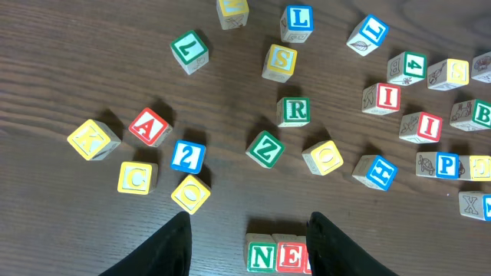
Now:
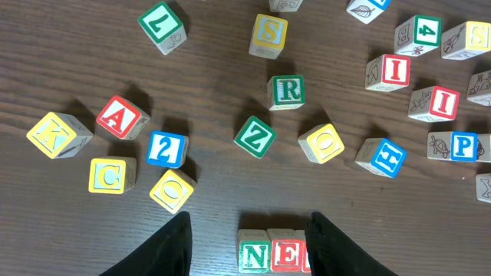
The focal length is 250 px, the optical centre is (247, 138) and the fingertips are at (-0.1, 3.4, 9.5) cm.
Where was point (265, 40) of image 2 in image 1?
[277, 66]
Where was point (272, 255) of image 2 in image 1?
[278, 256]
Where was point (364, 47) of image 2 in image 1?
[361, 75]
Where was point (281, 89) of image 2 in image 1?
[290, 109]
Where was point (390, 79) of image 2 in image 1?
[384, 104]
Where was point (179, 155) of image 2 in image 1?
[200, 162]
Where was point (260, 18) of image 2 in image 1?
[274, 48]
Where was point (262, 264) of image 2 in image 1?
[268, 264]
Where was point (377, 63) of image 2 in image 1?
[372, 90]
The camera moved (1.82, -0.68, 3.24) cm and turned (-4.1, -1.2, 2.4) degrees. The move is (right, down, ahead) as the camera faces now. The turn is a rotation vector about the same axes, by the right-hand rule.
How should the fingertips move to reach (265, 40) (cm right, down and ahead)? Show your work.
Match in image 1: (277, 66)
Lens distortion: small
Corrected for the turn = (277, 66) rotated by (4.1, 1.2, -2.4) degrees = (280, 45)
Parallax in x = 280 - 265 = 15 px
Pixels from centre = 280 - 247 = 33 px
Depth = (focal length × move right - pixels from centre × move ahead) / parallax = (250 × 1.82 - 33 × 3.24) / 15 = (455 - 106.92) / 15 = 348.08 / 15 = 23.2 cm
Right of the camera = (x - centre x) × depth / focal length = (265 - 247) × 23.2 / 250 = 1.7 cm
Down from the camera = (y - centre y) × depth / focal length = (40 - 138) × 23.2 / 250 = -9.1 cm
From the fingertips = (right, down, depth) - fingertips = (1.7, -9.1, 23.2) - (-0.1, 3.4, 9.5) = (1.8, -12.5, 13.7) cm
Between the fingers? no
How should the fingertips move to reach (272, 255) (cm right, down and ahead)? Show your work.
Match in image 1: (278, 256)
Lens distortion: small
Corrected for the turn = (278, 256) rotated by (4.1, 1.2, -2.4) degrees = (287, 234)
Parallax in y = 234 - 255 = -21 px
Pixels from centre = 234 - 138 = 96 px
Depth = (focal length × move down - pixels from centre × move ahead) / parallax = (250 × (-0.68) - 96 × 3.24) / (-21) = (-170 - 311.04) / (-21) = -481.04 / (-21) = 22.9 cm
Right of the camera = (x - centre x) × depth / focal length = (272 - 247) × 22.9 / 250 = 2.3 cm
Down from the camera = (y - centre y) × depth / focal length = (255 - 138) × 22.9 / 250 = 10.7 cm
From the fingertips = (right, down, depth) - fingertips = (2.3, 10.7, 22.9) - (-0.1, 3.4, 9.5) = (2.4, 7.3, 13.4) cm
Between the fingers? no
